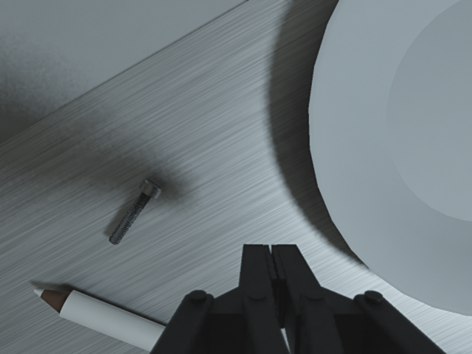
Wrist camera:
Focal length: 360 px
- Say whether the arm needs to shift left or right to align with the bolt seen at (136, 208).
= left
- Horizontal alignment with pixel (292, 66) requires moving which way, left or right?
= right
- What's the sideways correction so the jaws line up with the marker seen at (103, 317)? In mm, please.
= left 82
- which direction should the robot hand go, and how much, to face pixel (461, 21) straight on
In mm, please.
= right 98; up 99
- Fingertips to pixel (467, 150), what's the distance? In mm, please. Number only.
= 131
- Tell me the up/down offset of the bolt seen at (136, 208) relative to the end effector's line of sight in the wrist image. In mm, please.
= up 7
